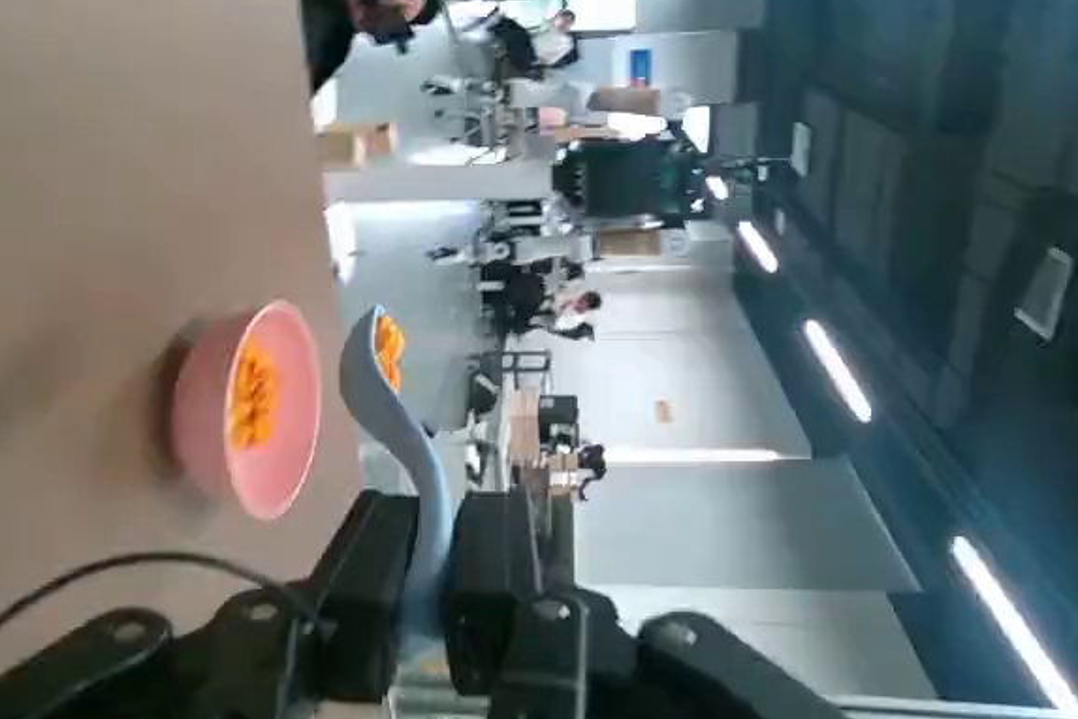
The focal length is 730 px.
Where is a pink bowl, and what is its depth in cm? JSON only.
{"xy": [264, 475], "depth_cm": 49.4}
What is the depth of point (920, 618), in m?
5.149
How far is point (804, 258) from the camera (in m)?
7.366
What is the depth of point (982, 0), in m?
4.600
